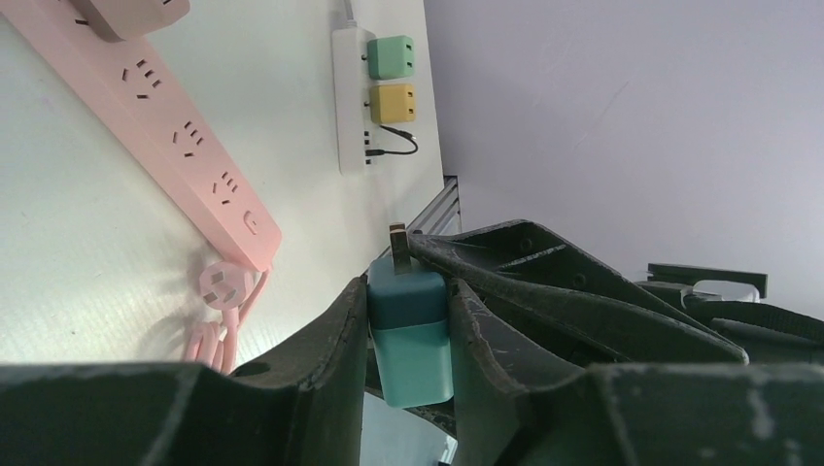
Q: Name the side of the plug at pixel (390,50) where the pink power strip is, left or right. Return JSON.
A: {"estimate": "left"}
Q: Between the pink power strip and the plug, which would max() with key set to pixel x return, the pink power strip or the plug? Return JSON.
A: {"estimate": "the plug"}
